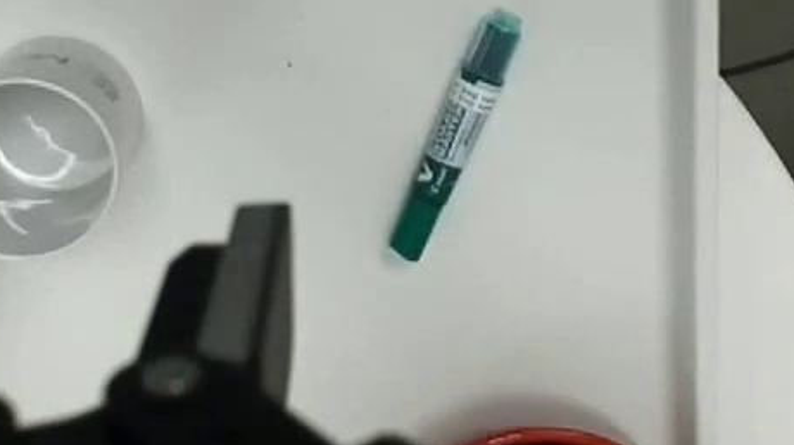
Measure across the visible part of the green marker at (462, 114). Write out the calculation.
Real span: about 13.5 cm
Edge pixels: (398, 254), (510, 14)
Span in the image = sqrt((510 - 398)^2 + (254 - 14)^2) = 265 px
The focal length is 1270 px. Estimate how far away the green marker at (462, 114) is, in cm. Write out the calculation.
Distance = focal length * real span / span in the image = 1270 * 13.5 / 265 = 64.7 cm
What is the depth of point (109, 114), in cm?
56.0
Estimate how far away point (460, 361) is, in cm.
67.3
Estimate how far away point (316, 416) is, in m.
0.675
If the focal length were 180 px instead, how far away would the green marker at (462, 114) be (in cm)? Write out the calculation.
Distance = focal length * real span / span in the image = 180 * 13.5 / 265 = 9.2 cm
